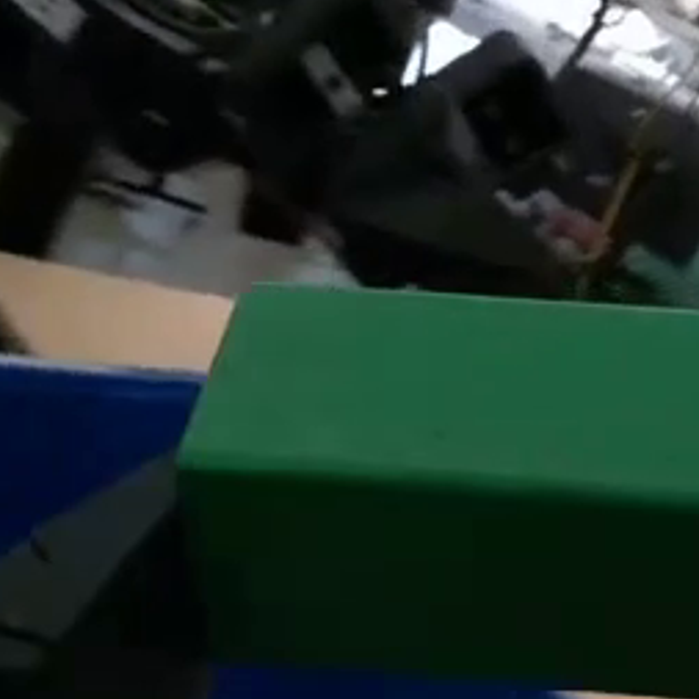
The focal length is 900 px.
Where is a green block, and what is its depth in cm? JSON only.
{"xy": [523, 487], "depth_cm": 8.1}
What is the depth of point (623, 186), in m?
2.641
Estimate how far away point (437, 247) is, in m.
0.294
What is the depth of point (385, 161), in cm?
31.1
